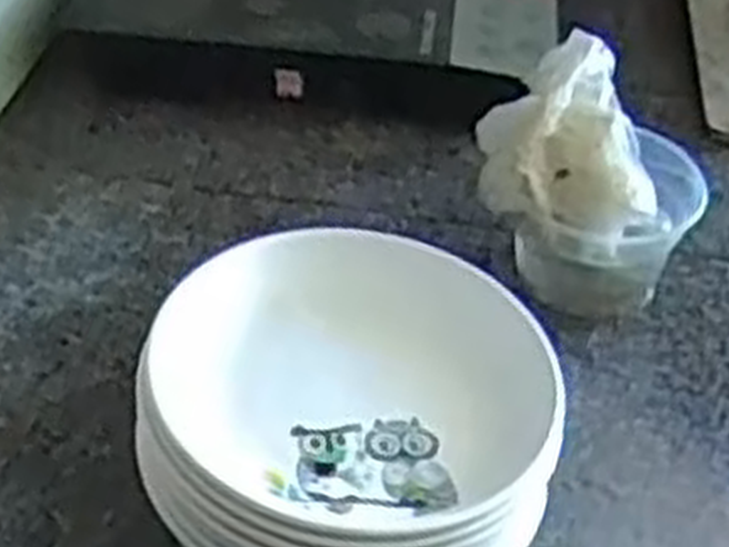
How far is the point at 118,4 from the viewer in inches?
37.86

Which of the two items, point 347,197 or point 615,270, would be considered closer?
point 615,270

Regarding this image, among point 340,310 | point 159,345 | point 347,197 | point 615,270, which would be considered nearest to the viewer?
point 159,345

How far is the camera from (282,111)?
3.147 feet

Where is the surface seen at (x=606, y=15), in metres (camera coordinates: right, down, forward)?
(0.197, -0.209, 1.065)

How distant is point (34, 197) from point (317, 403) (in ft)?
1.10

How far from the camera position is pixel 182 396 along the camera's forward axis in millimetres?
612

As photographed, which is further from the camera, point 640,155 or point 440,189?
point 440,189

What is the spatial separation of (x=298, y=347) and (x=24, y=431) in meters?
0.18

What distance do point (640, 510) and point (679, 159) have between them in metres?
0.23

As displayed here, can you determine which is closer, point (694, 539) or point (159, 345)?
point (159, 345)

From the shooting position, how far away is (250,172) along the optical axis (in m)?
0.90

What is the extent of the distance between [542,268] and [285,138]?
0.23 meters

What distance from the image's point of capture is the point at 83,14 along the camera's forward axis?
3.077 feet

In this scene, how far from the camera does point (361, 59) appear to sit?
0.94 metres

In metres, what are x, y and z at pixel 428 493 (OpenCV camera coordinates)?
(0.029, 0.101, 0.617)

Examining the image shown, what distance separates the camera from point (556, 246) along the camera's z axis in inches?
30.81

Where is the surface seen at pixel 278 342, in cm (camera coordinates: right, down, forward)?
(-4.3, 3.5, 66.5)

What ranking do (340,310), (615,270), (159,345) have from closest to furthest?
(159,345) → (340,310) → (615,270)

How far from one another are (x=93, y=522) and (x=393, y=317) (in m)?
0.19

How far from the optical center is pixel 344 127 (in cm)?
95.6

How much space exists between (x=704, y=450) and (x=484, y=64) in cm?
32.1

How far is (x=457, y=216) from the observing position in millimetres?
897
